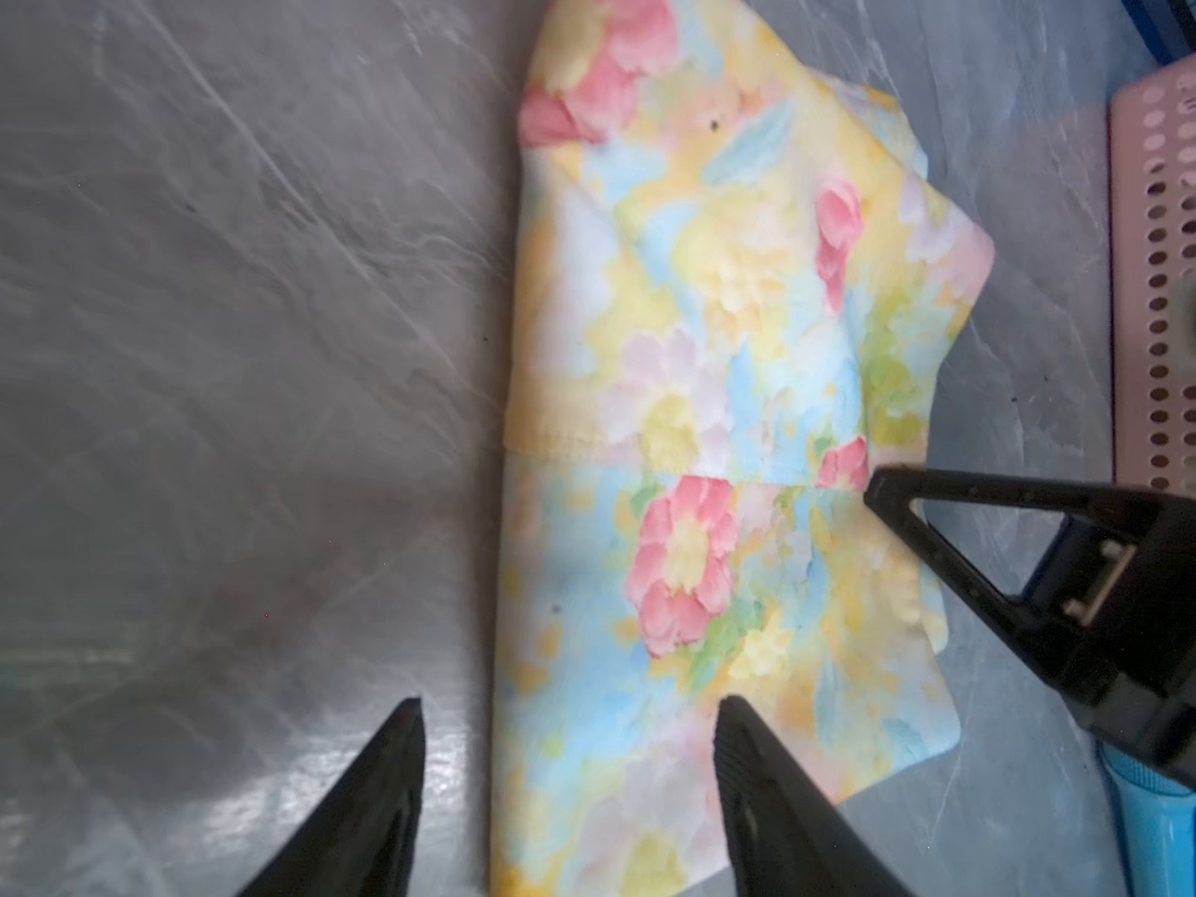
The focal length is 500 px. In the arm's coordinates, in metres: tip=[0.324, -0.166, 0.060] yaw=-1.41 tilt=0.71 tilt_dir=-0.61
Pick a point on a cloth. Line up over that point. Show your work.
Cloth: at (754, 272)
Where the gripper would land: (515, 668)
Gap right in the image ≈ 0.065 m
Gap up in the image ≈ 0.095 m
Image right, in the arm's axes = (cos(yaw), sin(yaw)) = (cos(-1.41), sin(-1.41)) = (0.160, -0.987)
Image up, in the arm's axes = (-sin(yaw), cos(yaw)) = (0.987, 0.160)
Move = gap right × image right + gap up × image up = 0.065 × (0.160, -0.987) + 0.095 × (0.987, 0.160) = (0.104, -0.049) m
New position = tip + move = (0.324, -0.166) + (0.104, -0.049) = (0.428, -0.215) m
Length of the move = √(0.104² + (-0.049)²) = 0.115 m
Lined up to begin with (within 0.02 m)? 0.115 ≥ 0.02, so no
